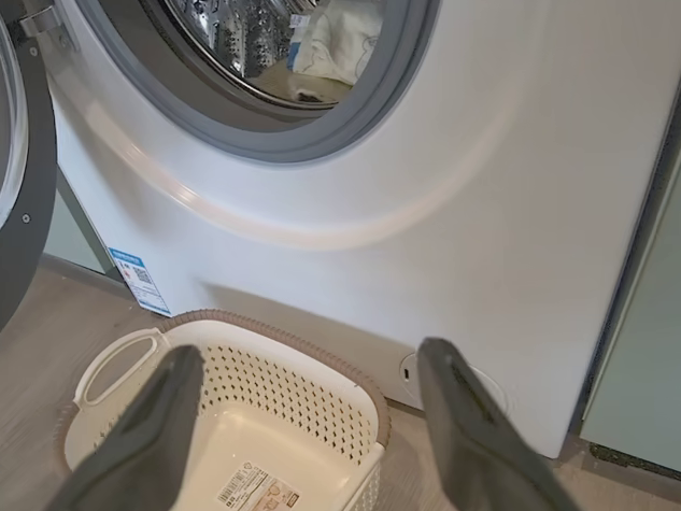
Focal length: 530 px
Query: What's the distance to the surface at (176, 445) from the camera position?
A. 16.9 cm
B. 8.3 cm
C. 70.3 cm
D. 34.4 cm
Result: B. 8.3 cm
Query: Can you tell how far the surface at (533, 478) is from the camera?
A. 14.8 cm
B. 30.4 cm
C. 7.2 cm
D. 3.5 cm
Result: C. 7.2 cm
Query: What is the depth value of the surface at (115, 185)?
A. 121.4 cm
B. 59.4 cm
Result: B. 59.4 cm
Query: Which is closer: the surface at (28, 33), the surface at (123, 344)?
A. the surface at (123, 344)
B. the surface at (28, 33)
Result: B. the surface at (28, 33)
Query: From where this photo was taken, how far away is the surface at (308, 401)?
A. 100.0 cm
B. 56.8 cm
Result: B. 56.8 cm
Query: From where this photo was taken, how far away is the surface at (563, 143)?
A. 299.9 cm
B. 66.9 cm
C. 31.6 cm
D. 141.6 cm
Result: C. 31.6 cm
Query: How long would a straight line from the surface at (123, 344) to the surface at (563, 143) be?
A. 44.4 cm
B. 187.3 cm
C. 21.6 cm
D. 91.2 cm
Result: A. 44.4 cm
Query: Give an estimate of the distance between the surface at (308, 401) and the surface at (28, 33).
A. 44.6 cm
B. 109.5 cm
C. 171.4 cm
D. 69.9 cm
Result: A. 44.6 cm
